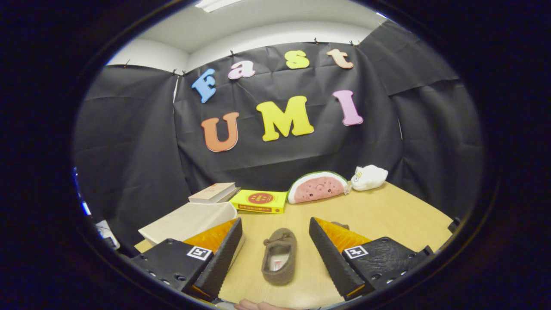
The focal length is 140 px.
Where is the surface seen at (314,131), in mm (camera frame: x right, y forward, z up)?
(233, 895, 198)

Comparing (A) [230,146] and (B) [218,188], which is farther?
(A) [230,146]

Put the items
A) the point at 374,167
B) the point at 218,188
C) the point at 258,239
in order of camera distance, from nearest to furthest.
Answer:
the point at 258,239 < the point at 374,167 < the point at 218,188

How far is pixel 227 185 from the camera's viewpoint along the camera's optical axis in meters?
0.756

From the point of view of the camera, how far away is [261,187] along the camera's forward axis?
95.8 centimetres

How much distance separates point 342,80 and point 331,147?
0.620 meters

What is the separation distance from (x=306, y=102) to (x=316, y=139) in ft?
1.006

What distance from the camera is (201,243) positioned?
7.8 cm

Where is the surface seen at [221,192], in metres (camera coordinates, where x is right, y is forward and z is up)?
(-0.297, 0.651, -0.209)

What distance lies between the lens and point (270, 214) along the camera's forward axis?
1.792 feet

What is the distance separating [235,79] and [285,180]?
1.014 metres

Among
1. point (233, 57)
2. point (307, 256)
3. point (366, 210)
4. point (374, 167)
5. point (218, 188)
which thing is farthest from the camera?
point (233, 57)

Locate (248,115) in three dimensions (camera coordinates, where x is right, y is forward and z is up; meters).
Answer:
(-0.227, 0.946, 0.346)

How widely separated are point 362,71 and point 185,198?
1.937 m

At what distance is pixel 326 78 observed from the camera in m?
0.831

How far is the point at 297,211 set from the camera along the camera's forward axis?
546 mm

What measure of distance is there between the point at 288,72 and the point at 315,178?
2.946ft

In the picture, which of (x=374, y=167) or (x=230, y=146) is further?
(x=230, y=146)

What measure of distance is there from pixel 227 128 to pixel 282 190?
654 millimetres

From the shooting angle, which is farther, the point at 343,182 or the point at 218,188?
the point at 218,188

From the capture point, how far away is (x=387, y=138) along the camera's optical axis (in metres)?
0.801

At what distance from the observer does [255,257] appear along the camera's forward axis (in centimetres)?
27.7

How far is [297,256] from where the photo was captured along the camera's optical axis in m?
0.267
